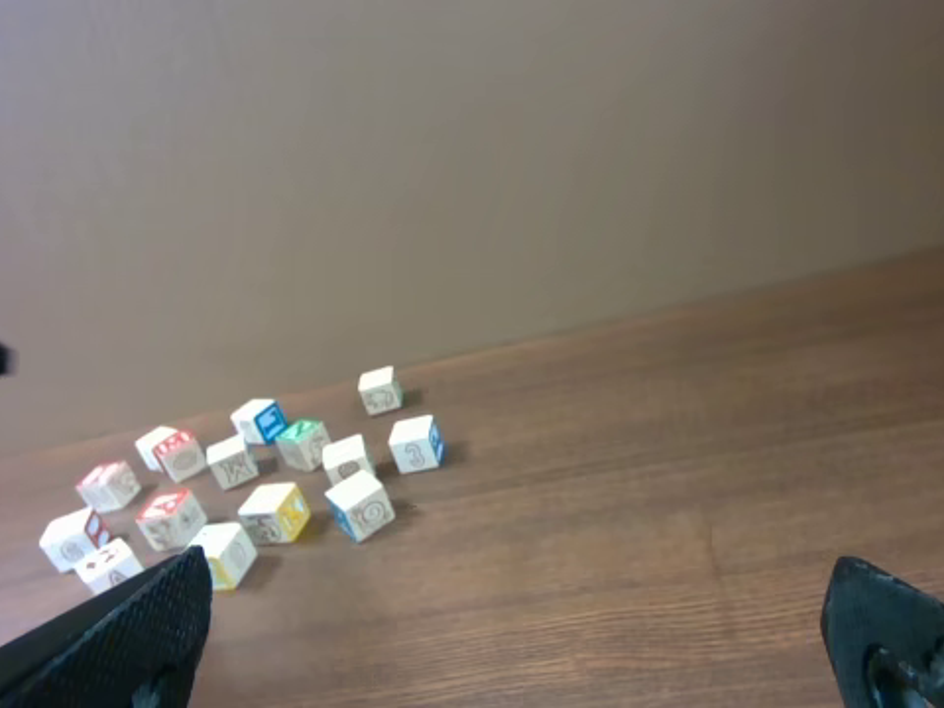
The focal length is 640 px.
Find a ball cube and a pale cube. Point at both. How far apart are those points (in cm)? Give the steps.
Ball cube: at (75, 533), depth ≈ 45.7 cm
Pale cube: at (111, 567), depth ≈ 40.2 cm
Difference in the image plane ≈ 6.1 cm
Depth difference = 45.7 − 40.2 = 5.5 cm
Distance = √(difference in the image plane² + depth difference²) = √(6.1² + 5.5²) = 8.2 cm
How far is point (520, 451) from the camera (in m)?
0.46
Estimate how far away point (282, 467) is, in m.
0.52
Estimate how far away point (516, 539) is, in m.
0.38
